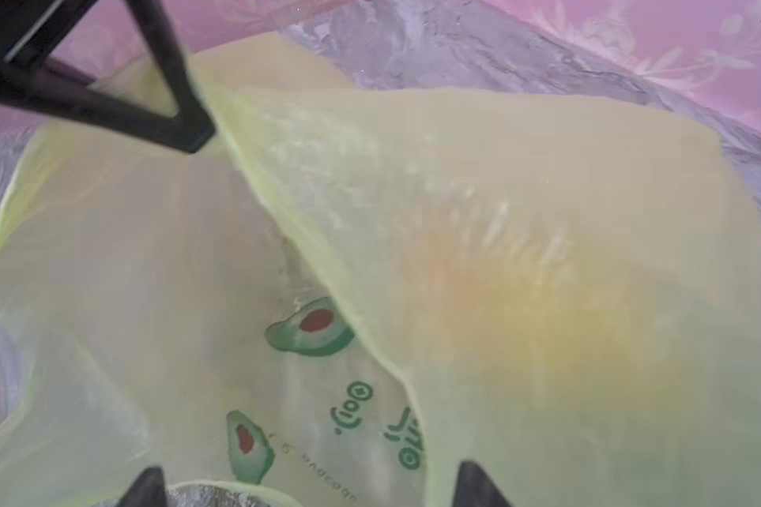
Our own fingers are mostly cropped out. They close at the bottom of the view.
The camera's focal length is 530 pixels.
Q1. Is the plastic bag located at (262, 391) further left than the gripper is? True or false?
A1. true

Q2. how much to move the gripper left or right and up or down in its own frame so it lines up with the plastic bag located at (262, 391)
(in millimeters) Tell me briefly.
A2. The gripper should go 24 mm left and 173 mm down.

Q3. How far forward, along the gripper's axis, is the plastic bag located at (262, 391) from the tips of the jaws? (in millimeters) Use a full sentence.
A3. In the pointing direction, the distance still to close between the jaws and the plastic bag located at (262, 391) is 188 mm.

